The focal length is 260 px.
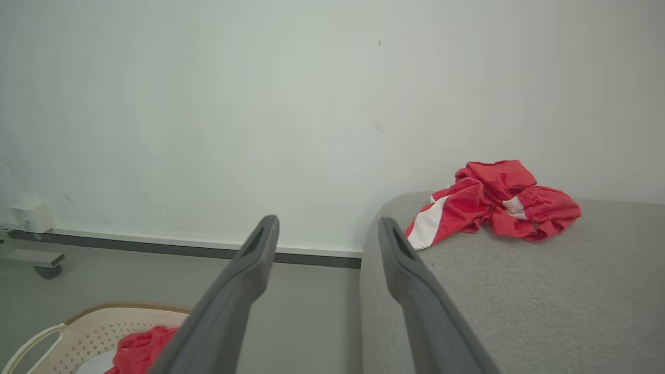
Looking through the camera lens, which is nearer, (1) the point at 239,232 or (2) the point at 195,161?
(2) the point at 195,161

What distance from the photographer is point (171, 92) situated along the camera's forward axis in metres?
0.57

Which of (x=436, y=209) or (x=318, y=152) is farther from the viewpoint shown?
(x=318, y=152)

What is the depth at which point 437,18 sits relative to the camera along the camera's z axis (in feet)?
1.55

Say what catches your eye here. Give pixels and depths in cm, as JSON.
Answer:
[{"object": "seat", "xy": [545, 291], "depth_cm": 26.3}, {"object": "garment", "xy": [493, 204], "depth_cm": 36.3}]

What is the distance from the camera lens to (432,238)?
0.35m

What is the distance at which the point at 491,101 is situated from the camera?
21.19 inches

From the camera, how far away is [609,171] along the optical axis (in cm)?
59.3

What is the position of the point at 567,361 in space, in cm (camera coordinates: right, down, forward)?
(19.9, 13.2, 20.0)

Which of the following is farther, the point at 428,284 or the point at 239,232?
the point at 239,232

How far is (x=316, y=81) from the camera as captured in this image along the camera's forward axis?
0.54 metres

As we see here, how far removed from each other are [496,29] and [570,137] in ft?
1.01

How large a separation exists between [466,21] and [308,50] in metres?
0.31

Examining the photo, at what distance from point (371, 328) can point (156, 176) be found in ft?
2.20

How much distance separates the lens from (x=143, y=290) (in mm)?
683

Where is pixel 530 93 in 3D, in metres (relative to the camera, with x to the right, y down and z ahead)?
(0.426, -0.242, 0.524)

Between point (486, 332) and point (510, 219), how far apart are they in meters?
0.17

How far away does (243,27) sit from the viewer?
19.69 inches
